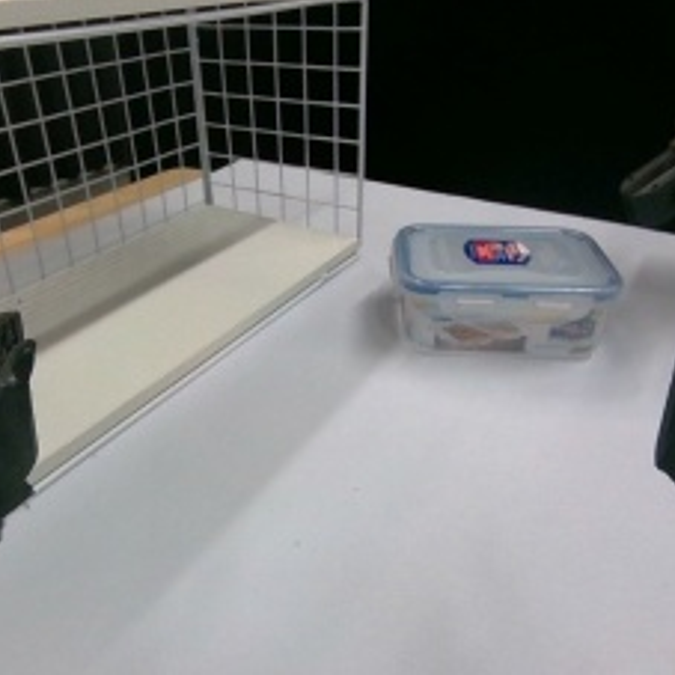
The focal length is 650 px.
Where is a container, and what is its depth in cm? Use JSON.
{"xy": [504, 281], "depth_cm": 35.9}
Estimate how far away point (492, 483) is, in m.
0.295
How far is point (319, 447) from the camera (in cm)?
31.9
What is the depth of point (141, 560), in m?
0.262
